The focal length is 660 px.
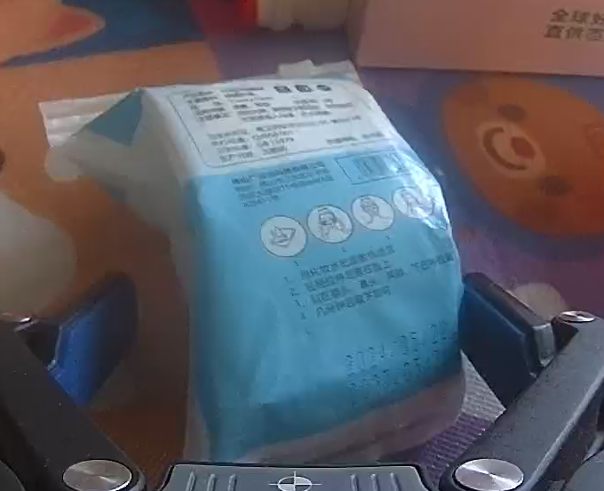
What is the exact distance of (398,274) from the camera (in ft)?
0.40

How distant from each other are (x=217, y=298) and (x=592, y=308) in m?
0.12

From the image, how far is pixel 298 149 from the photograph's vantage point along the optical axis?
130 millimetres

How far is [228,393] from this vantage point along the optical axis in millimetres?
108

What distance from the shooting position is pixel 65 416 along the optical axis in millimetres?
77

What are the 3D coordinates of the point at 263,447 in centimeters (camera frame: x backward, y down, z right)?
(-10.9, 3.5, -0.6)

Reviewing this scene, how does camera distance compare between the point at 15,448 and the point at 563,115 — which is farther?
the point at 563,115

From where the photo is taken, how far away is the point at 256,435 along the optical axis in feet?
0.36

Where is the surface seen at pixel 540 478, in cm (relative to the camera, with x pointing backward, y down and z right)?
(-6.8, 2.7, 2.6)

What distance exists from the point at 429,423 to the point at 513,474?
56 mm

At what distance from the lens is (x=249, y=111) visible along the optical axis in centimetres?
13.3

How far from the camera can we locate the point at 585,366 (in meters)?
0.09

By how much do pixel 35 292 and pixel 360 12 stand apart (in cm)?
14.8

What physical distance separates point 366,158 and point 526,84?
14.7cm

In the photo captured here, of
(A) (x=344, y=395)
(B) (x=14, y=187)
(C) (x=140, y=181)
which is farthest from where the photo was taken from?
(B) (x=14, y=187)

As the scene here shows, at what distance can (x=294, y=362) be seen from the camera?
4.36 inches

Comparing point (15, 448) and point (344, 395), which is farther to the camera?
point (344, 395)

